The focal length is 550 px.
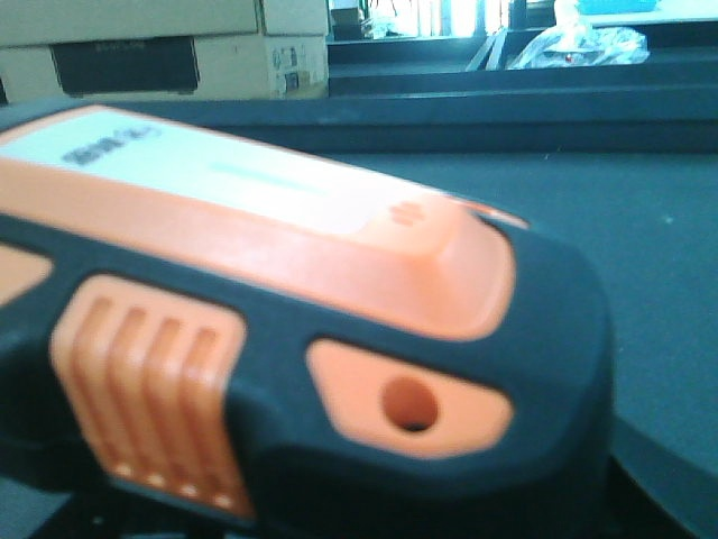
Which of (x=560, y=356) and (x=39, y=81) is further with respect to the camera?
(x=39, y=81)

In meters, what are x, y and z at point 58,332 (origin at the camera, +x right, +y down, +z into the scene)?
(-0.032, 0.009, 0.060)

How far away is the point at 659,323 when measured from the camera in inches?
16.22

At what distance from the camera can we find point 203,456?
2.46 inches

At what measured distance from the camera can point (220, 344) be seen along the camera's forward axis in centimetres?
6.1

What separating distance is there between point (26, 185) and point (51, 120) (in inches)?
0.94

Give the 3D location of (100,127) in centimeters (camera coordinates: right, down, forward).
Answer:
(-4.2, -2.1, 9.2)

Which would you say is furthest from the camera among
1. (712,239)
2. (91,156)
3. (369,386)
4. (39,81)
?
(39,81)

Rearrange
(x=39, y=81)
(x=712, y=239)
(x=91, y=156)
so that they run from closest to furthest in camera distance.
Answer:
(x=91, y=156)
(x=712, y=239)
(x=39, y=81)

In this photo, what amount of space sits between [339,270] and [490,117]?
67.8 cm

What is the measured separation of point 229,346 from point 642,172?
2.198 feet

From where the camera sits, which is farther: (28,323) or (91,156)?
(91,156)

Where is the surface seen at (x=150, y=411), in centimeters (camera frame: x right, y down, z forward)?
(-2.3, 1.7, 6.2)

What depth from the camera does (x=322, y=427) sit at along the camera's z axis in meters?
0.057

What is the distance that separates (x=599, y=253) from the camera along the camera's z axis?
499 millimetres

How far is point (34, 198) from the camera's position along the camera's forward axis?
0.233 feet

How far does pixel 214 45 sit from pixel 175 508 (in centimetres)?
79.2

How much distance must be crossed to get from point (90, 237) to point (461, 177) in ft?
2.056

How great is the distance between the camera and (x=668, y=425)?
33.4cm

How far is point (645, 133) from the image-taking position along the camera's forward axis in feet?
2.176

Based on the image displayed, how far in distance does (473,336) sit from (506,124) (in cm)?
68.2

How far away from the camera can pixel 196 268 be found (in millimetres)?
65
